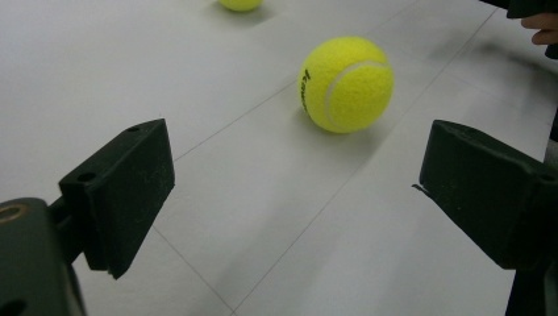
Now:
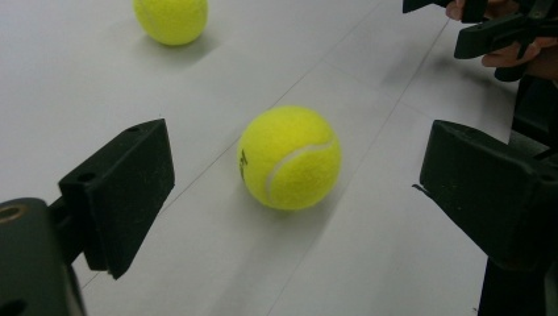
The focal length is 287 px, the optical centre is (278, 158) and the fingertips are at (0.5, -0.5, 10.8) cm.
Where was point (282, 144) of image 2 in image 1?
[344, 57]
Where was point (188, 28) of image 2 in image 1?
out of view
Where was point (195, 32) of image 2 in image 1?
[256, 1]
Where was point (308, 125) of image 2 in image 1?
[368, 46]
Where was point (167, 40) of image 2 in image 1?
[233, 5]
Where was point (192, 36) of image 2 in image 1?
[254, 4]
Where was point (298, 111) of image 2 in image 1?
[357, 38]
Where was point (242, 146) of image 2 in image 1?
[306, 66]
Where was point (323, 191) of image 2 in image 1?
[376, 109]
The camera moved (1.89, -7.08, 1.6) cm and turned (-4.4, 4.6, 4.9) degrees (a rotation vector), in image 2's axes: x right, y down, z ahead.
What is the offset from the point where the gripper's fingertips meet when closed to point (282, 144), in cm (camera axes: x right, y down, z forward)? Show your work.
Same point in image 1: (344, 57)
Lens distortion: small
Without the rotation = (344, 57) rotated by (4.4, -4.6, -4.9) degrees = (312, 29)
Disparity in y = 29 - 144 = -115 px
Pixels from centre = 29 - 158 = -129 px
Depth = (focal length * move down - pixels from centre * move ahead) / disparity = (287 * (-7.08) - (-129) * 1.6) / (-115) = (-2031.96 - (-206.4)) / (-115) = -1825.56 / (-115) = 15.9 cm
Right of the camera = (x - centre x) * depth / focal length = (282 - 278) * 15.9 / 287 = 0.2 cm
Down from the camera = (y - centre y) * depth / focal length = (144 - 158) * 15.9 / 287 = -0.8 cm
From the fingertips = (right, down, depth) - fingertips = (0.2, -0.8, 15.9) - (0.5, -0.5, 10.8) = (-0.3, -0.3, 5.1) cm
Between the fingers? no
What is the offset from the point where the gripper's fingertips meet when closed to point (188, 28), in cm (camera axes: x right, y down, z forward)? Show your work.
Same point in image 1: out of view, so can't triangulate
Depth by eye ≈ 26.2 cm
Right of the camera ≈ -8.3 cm
Down from the camera ≈ -12.0 cm
From the fingertips = (right, down, depth) - fingertips = (-8.3, -12.0, 26.2) - (0.5, -0.5, 10.8) = (-8.8, -11.5, 15.4) cm
Between the fingers? no
